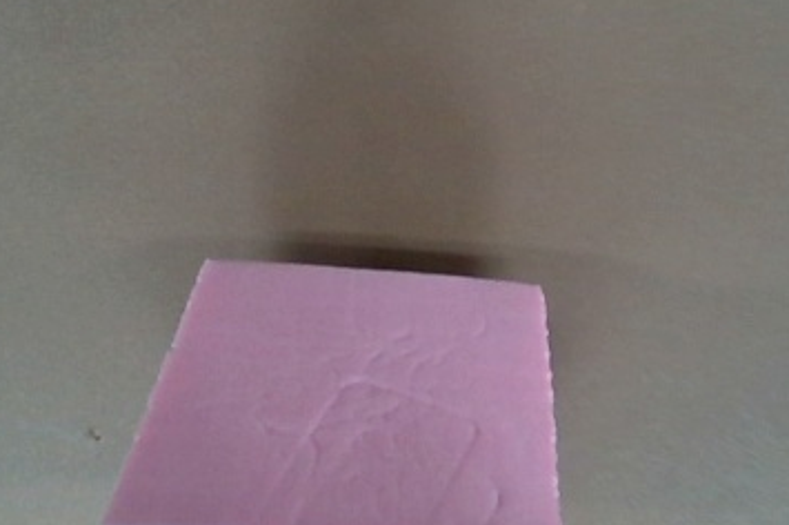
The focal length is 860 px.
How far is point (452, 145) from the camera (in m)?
0.162
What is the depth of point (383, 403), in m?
0.130
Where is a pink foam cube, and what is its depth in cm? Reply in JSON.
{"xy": [336, 517], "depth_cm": 11.5}
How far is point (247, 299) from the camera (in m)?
0.145
